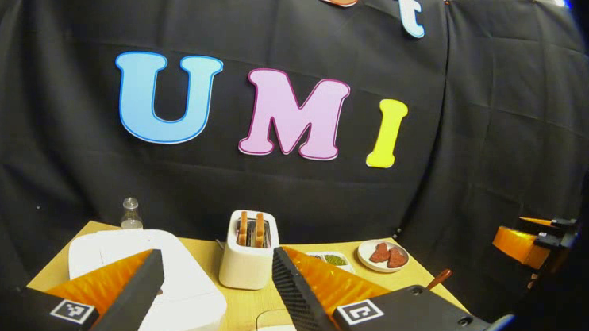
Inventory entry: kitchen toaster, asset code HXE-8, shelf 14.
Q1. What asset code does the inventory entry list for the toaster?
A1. HXE-8

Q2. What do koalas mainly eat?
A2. Koalas mainly eat eucalyptus leaves.

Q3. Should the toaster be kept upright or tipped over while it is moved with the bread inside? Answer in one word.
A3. Upright

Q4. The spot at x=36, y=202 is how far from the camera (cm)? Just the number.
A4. 54.6

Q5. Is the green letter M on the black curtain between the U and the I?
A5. Yes, but the M is pink.

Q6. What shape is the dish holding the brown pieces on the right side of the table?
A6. The dish is round.

